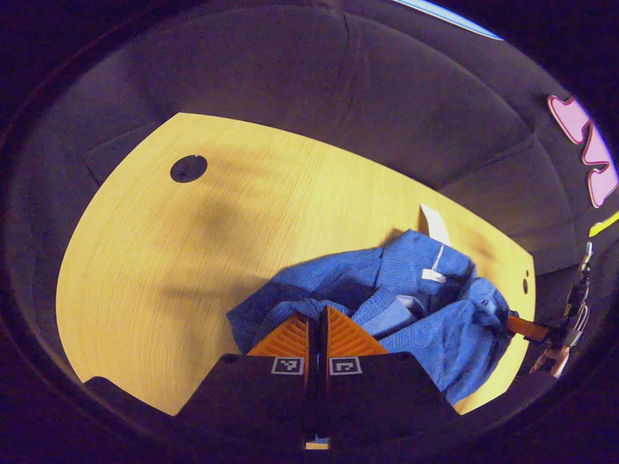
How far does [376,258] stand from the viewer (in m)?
0.242

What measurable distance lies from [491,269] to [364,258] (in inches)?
13.35

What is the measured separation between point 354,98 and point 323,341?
30.1 cm

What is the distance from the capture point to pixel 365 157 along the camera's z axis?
1.079ft

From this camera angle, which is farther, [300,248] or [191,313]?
[300,248]

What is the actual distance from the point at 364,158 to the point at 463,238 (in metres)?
0.256

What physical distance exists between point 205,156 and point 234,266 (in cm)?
20.2

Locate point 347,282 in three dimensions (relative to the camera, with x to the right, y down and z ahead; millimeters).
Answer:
(42, 64, 222)

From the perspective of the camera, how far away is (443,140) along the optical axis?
0.227 m

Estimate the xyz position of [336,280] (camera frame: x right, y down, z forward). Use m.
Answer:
(0.030, 0.061, 0.221)

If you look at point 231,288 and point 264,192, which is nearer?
point 231,288

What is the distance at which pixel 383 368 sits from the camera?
0.207ft

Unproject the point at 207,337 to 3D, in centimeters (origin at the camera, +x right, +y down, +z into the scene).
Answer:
(-10.4, 11.8, 16.3)

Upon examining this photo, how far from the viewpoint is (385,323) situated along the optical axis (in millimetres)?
172

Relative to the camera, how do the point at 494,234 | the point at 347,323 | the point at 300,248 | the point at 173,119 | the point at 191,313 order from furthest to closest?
the point at 494,234 > the point at 173,119 > the point at 300,248 > the point at 191,313 > the point at 347,323

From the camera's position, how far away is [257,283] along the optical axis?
20.5 cm

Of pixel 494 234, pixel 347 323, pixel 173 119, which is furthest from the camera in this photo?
pixel 494 234

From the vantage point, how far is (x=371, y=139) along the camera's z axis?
28.3cm

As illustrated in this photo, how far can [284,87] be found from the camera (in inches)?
8.80

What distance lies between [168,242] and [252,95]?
268mm

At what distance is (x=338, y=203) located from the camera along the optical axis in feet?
0.914

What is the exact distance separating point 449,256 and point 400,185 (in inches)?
6.22
